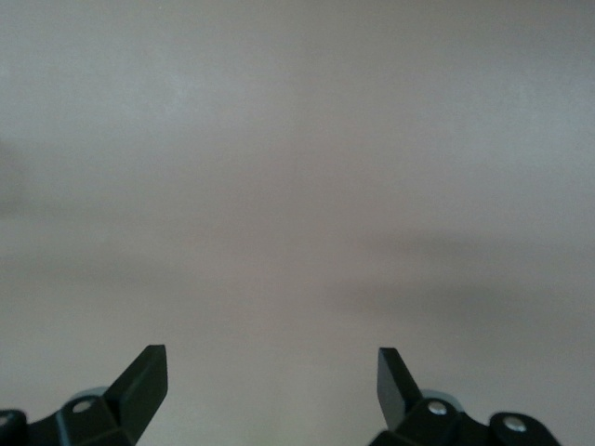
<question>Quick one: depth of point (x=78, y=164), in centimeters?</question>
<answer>51.7 cm</answer>
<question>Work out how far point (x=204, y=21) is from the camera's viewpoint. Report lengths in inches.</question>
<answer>18.5 in</answer>
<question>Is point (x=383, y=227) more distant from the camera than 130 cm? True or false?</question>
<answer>false</answer>
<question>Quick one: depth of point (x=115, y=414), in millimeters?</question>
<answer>112 mm</answer>
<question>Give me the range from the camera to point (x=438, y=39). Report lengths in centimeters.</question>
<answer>46.5 cm</answer>
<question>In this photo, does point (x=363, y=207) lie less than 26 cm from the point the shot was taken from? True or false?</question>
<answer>false</answer>
